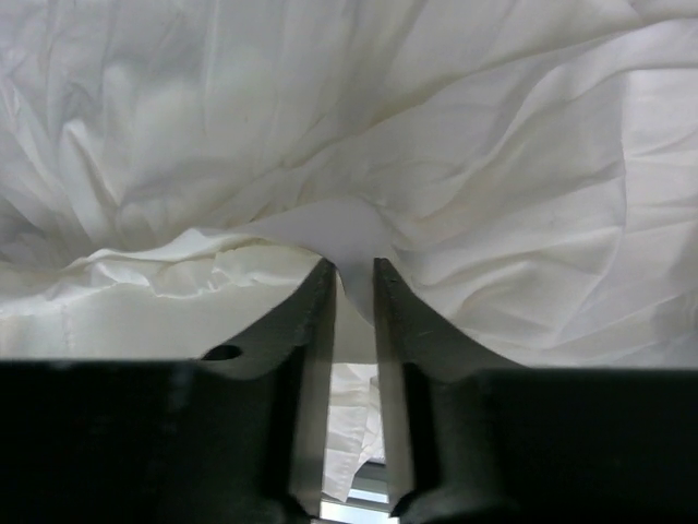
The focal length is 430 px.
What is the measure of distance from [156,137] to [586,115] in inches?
9.71

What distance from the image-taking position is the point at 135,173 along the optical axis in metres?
0.265

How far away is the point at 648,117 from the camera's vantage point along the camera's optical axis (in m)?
0.224

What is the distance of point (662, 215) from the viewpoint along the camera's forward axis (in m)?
0.248

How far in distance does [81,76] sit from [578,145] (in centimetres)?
29.9

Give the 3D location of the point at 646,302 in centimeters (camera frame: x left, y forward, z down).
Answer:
(-18.3, 26.2, 4.8)

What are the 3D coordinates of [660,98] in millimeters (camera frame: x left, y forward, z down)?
(-160, 224, -68)

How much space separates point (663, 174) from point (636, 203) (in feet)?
0.072

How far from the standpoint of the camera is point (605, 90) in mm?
219

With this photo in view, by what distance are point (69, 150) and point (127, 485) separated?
29.6cm

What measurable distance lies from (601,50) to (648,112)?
43 millimetres

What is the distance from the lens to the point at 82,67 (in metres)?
0.261

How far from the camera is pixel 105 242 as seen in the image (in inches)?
11.04

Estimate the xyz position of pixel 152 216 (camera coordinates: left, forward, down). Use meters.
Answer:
(0.135, 0.267, -0.008)

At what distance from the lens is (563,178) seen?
220 millimetres

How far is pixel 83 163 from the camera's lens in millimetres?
271

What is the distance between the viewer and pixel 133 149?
262mm

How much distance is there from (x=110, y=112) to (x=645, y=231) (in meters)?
0.338
